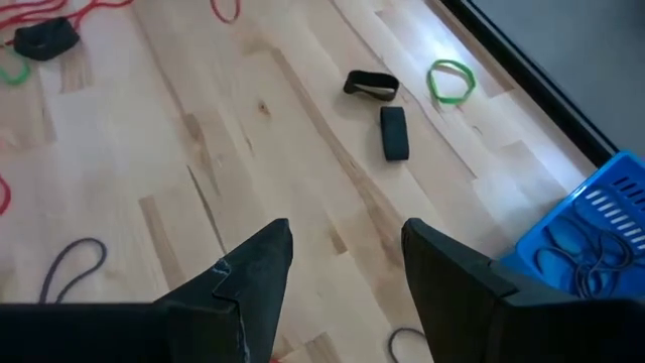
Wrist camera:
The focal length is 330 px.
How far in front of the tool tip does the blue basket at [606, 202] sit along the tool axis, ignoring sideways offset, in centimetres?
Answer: Something like 17.1 centimetres.
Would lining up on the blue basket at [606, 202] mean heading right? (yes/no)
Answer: Yes
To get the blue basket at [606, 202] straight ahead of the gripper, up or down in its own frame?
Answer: The gripper should go down.
